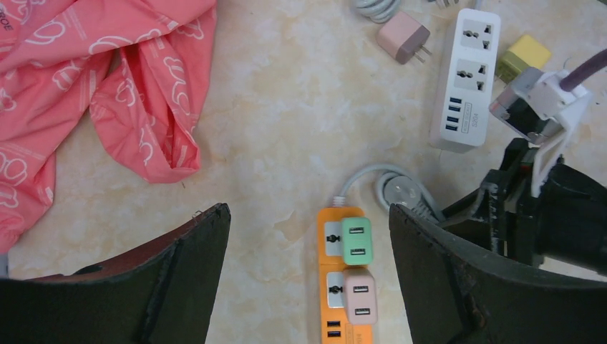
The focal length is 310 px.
From the camera's view, the green adapter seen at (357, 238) is located, with respect to the hand, on the right.
On the horizontal axis of the image, the gripper is positioned relative to the yellow plug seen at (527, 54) on the left.
the on-screen vertical direction for getting the yellow plug to the green adapter is down
